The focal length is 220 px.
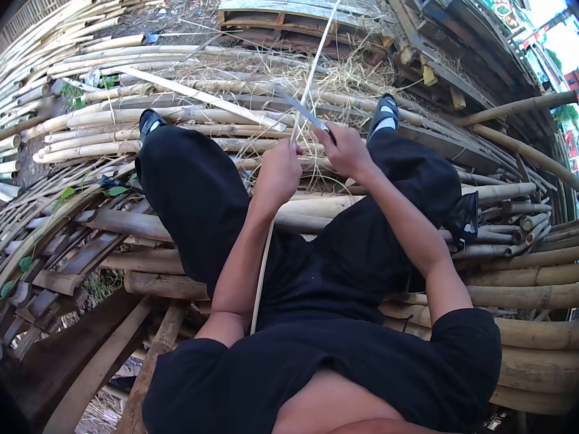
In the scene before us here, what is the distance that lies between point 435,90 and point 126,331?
207.3cm

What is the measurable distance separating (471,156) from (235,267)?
50.44 inches

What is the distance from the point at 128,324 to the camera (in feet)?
1.40

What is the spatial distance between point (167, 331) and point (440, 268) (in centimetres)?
60.7

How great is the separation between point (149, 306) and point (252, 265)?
46.5 cm

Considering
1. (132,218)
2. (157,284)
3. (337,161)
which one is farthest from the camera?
(157,284)

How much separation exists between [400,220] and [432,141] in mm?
743

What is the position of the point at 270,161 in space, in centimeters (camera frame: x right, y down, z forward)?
(-2.9, -8.4, 32.9)

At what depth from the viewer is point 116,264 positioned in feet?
1.57

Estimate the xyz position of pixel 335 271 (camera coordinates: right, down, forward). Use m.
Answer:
(0.091, 0.109, 0.426)

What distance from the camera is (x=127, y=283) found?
1.539 ft

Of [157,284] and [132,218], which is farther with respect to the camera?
[157,284]

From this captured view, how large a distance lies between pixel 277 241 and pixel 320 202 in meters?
0.21

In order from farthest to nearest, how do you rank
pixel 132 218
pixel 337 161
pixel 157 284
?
pixel 157 284
pixel 132 218
pixel 337 161

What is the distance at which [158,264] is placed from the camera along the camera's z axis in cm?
52.6

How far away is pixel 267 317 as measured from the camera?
0.36 m

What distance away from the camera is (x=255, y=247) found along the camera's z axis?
333 mm

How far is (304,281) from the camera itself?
1.283 ft

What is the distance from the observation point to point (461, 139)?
89.0cm

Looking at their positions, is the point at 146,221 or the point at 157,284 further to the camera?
the point at 157,284

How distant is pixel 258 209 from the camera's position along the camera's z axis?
1.049 feet

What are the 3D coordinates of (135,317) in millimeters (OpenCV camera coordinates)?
(-430, 285, 463)

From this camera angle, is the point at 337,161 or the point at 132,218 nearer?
the point at 337,161
